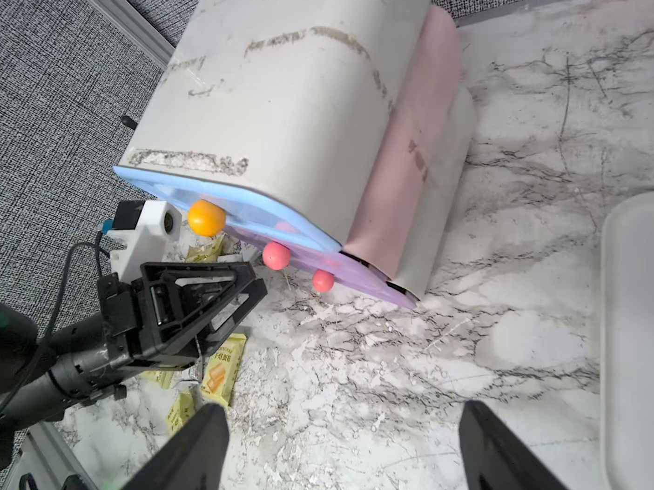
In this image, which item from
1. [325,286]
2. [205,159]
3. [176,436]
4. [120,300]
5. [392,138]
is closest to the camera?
[176,436]

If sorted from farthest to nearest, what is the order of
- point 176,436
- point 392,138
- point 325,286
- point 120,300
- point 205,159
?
point 325,286 → point 120,300 → point 392,138 → point 205,159 → point 176,436

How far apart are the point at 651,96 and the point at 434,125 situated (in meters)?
0.212

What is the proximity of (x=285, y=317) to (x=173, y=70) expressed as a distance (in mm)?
272

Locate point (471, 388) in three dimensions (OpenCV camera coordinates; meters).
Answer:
(0.125, 0.116, 0.265)

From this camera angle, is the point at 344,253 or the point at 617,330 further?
the point at 617,330

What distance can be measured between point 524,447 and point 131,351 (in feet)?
0.785

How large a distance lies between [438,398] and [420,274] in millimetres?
106

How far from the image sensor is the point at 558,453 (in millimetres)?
220

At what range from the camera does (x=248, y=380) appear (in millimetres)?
398

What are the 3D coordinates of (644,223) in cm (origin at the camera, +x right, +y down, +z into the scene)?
(25.1, -1.6, 23.4)

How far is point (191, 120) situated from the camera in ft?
0.671

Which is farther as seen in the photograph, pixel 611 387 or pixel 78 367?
pixel 78 367

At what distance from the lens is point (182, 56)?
248mm

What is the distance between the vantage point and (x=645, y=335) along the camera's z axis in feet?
0.696

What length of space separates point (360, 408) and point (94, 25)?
2.670 ft

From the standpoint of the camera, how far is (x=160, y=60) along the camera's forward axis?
2.404ft

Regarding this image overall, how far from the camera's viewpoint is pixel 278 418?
35.5 cm

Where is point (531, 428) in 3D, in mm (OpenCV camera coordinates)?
(158, 132, 233)

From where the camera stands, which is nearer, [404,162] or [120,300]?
[404,162]

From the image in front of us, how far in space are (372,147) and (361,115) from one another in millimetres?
20

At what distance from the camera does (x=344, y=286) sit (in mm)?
374

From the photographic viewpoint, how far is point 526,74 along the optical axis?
1.118ft
